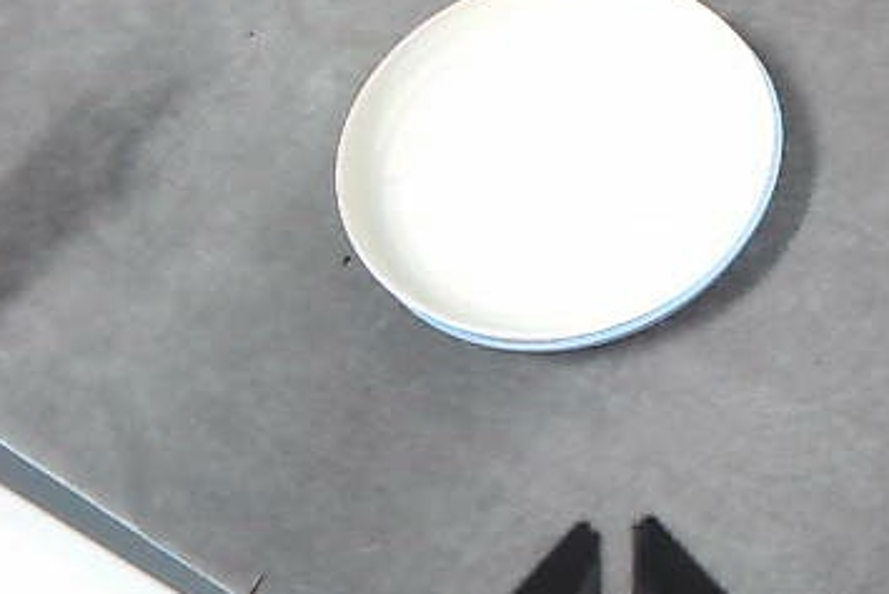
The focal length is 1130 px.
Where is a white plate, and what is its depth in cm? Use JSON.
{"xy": [559, 154], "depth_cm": 53.1}
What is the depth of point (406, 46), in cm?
56.3
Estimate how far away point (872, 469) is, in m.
0.434
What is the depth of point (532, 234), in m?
0.511
